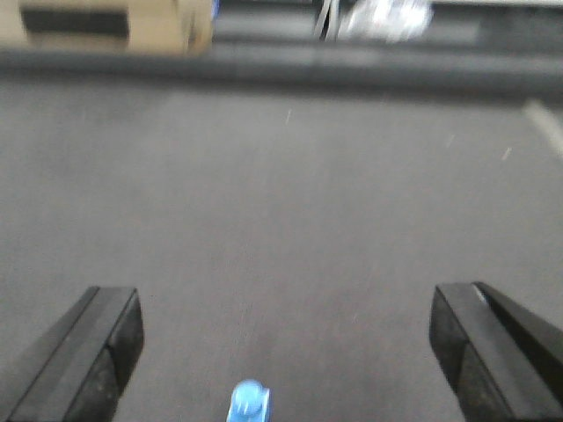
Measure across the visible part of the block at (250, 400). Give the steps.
True size ~ 3.5 cm
Edges: (230, 400), (270, 400)
Size in the image = 270 - 230 = 40 px
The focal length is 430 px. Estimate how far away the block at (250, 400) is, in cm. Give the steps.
Depth = focal length * true size / size in the image = 430 * 3.5 / 40 = 37.6 cm
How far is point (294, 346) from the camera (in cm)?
47.4
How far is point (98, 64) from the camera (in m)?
1.015
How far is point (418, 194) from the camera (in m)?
0.693
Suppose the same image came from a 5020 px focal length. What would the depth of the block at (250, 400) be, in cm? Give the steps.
Depth = focal length * true size / size in the image = 5020 * 3.5 / 40 = 439.2 cm
